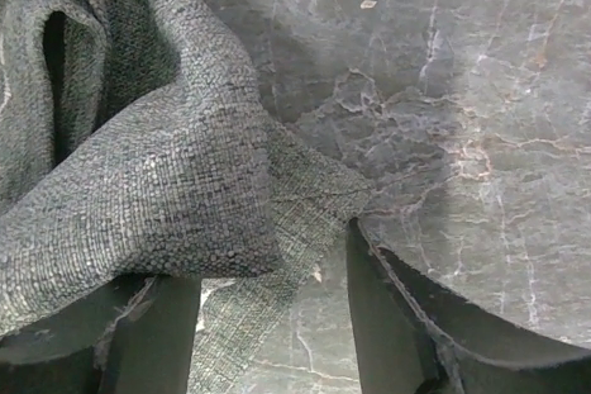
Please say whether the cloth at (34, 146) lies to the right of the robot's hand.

no

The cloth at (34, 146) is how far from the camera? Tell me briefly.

I'd say 14 centimetres.

